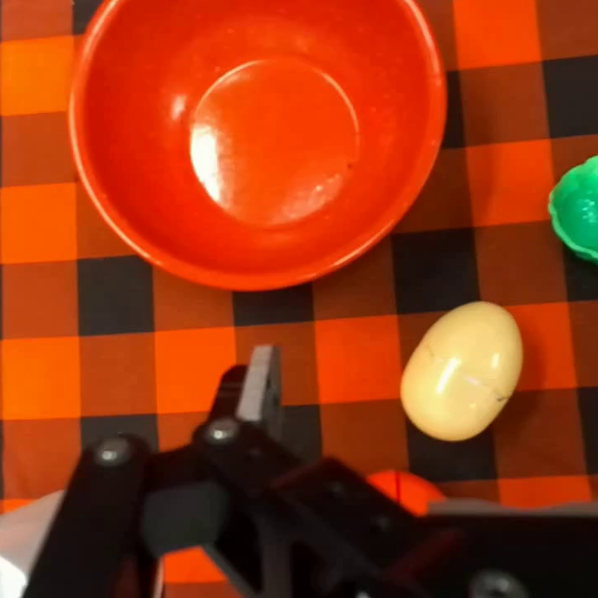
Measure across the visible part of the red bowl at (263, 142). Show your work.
Real span ≈ 15.6 cm
Edge pixels: (72, 144), (438, 144)
Span in pixels = 438 - 72 = 366 px
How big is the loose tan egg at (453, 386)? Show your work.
Real span ≈ 6.3 cm
Edge pixels: (423, 432), (505, 309)
Span in pixels = sqrt((505 - 423)^2 + (432 - 309)^2) = 148 px
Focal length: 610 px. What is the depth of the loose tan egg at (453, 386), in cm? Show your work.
Distance = focal length * real span / span in pixels = 610 * 6.3 / 148 = 26.0 cm
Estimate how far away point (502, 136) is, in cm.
29.8
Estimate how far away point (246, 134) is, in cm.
30.9
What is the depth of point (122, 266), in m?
0.31
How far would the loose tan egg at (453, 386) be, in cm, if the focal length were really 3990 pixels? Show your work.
Distance = focal length * real span / span in pixels = 3990 * 6.3 / 148 = 169.8 cm
